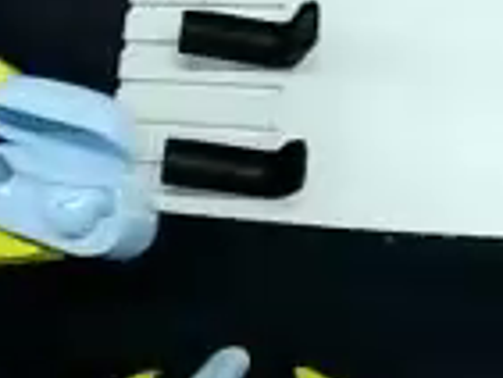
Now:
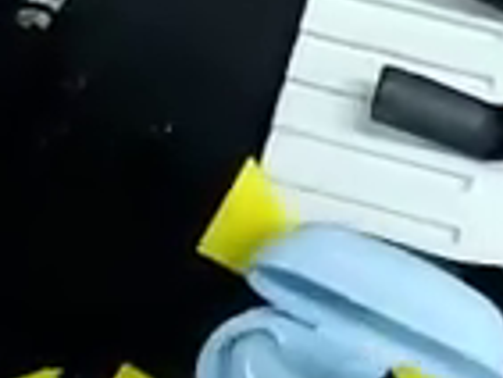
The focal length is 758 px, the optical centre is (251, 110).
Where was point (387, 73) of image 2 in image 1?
[187, 16]
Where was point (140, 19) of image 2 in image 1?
[16, 23]
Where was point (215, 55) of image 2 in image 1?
[72, 36]
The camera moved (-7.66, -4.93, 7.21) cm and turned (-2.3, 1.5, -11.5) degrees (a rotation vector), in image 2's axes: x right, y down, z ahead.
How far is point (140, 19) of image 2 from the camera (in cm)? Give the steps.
Match in image 1: (16, 23)
Lens distortion: too large to triangulate
Estimated depth ≈ 31.1 cm
